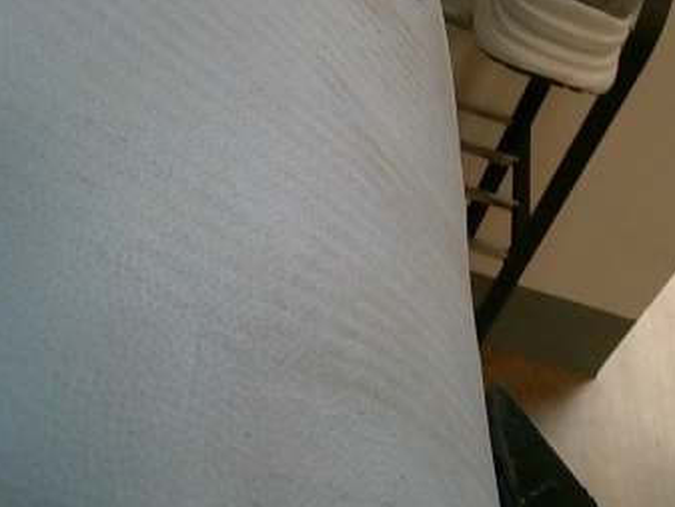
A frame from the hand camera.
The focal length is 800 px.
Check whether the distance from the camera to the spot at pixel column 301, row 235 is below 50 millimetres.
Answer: Nope
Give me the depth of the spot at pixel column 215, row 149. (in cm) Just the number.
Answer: 6.4
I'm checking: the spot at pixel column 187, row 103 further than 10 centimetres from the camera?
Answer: Nope
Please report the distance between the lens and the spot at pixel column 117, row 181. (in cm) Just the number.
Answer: 6.1
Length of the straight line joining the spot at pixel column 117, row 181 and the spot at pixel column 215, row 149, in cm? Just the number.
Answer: 0.8
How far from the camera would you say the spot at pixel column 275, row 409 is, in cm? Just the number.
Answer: 6.1
